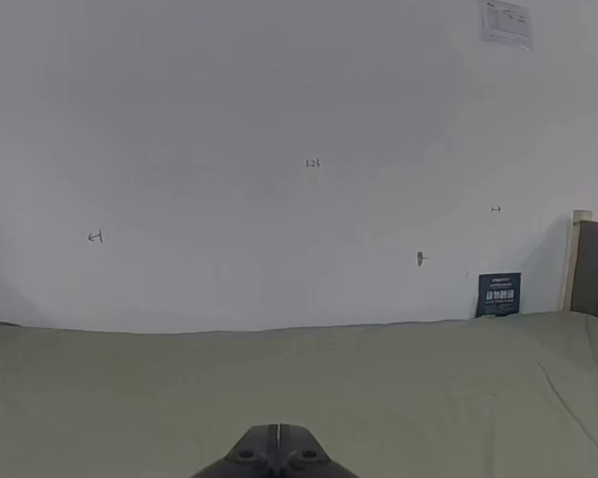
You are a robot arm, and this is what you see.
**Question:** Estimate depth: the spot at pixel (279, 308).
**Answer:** 1194 mm

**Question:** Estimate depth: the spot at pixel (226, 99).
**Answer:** 1097 mm

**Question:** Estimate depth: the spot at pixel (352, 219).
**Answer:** 1186 mm

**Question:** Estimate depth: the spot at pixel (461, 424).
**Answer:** 633 mm

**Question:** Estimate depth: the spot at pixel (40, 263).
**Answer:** 1090 mm

